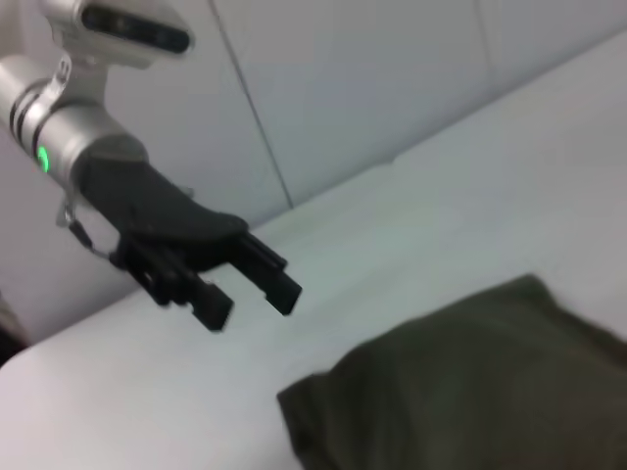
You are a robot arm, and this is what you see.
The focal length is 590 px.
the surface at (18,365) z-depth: 73.1 centimeters
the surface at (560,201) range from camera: 60.1 centimeters
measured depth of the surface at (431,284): 55.3 centimeters
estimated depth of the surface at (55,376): 67.5 centimeters
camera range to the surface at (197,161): 81.7 centimeters
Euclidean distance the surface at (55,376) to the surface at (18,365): 8.9 centimeters
